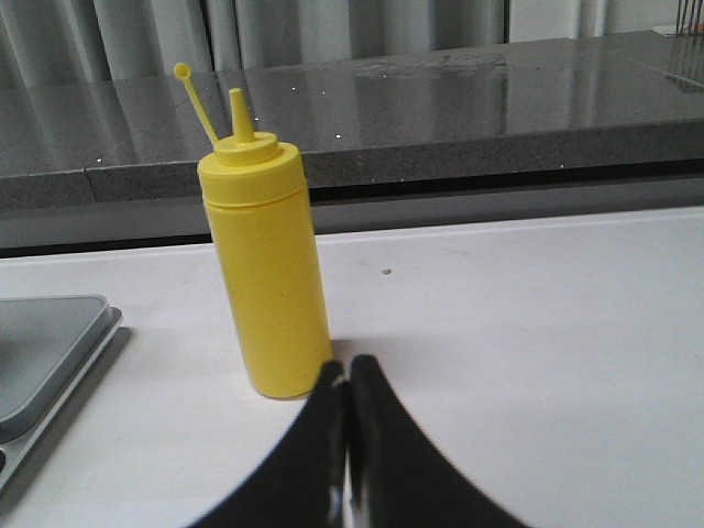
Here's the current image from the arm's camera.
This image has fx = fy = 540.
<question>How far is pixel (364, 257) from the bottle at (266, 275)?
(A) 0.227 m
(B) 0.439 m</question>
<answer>A</answer>
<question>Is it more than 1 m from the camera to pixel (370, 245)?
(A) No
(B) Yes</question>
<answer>A</answer>
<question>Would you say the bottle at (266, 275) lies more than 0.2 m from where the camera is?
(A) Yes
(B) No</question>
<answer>A</answer>
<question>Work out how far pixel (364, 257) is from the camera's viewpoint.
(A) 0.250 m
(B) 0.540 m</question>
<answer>B</answer>
